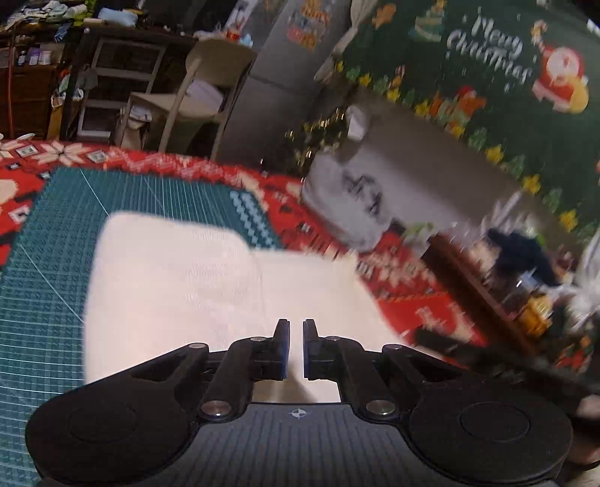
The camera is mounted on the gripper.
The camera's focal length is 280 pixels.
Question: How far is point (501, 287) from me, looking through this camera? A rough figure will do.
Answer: Around 0.67m

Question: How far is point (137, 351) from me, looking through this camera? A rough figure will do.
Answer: Around 0.14m

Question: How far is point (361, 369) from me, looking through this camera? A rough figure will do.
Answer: Around 0.08m

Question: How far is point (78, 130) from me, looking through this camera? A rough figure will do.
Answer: Around 1.18m

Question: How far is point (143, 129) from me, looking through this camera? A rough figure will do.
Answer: Around 1.30m

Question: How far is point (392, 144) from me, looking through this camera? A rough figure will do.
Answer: Around 1.29m

